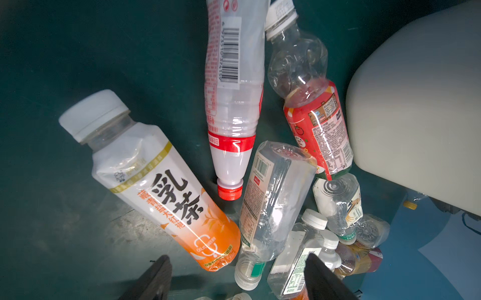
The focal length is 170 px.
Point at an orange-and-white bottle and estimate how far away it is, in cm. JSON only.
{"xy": [141, 168], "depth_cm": 12.5}
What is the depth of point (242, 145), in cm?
16.2
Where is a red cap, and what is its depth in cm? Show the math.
Pixel: (228, 194)
Edges: (218, 192), (241, 193)
Size in the image = sqrt((241 - 218)^2 + (193 - 192)^2) = 23 px
Physical size: about 2.7 cm
Distance from the camera = focal length * physical size / size in the image = 170 * 2.7 / 23 = 20.0 cm
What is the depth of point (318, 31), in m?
0.217
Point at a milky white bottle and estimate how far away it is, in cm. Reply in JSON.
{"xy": [234, 59], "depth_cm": 12.7}
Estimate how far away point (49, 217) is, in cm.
14.6
